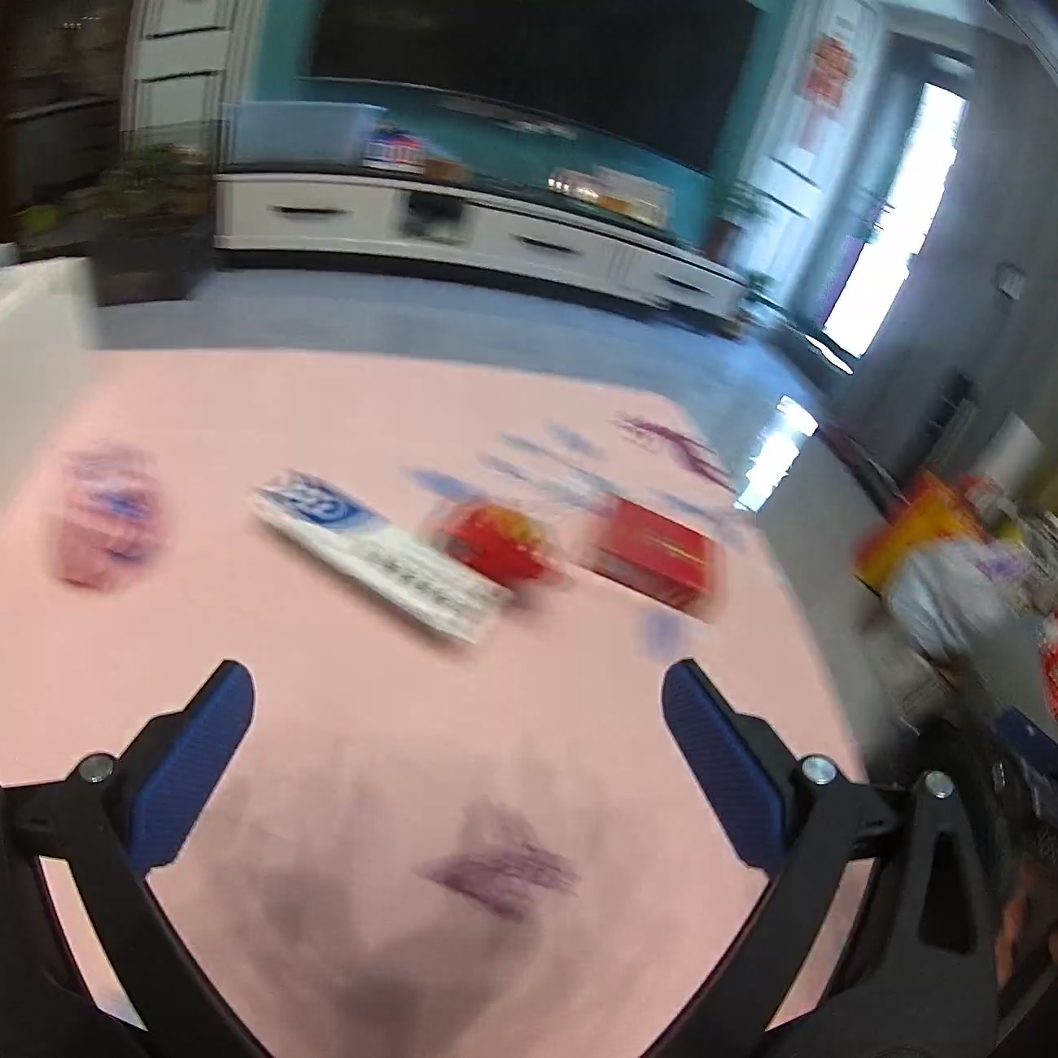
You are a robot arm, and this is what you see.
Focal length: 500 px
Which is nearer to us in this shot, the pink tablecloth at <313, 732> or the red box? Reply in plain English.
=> Comparing the pink tablecloth with the red box, the nearer to the camera is the pink tablecloth.
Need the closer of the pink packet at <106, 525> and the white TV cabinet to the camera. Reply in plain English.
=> Out of the pink packet at <106, 525> and the white TV cabinet, closest to the camera is the pink packet.
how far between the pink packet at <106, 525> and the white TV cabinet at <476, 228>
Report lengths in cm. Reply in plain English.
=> The distance separating the pink packet at <106, 525> and the white TV cabinet is roughly 170.4 cm.
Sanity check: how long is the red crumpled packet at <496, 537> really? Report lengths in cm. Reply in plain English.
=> The actual length of the red crumpled packet at <496, 537> is close to 7.1 cm.
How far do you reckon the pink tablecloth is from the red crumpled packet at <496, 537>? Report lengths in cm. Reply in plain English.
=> The distance from the pink tablecloth to the red crumpled packet at <496, 537> is 13.4 cm.
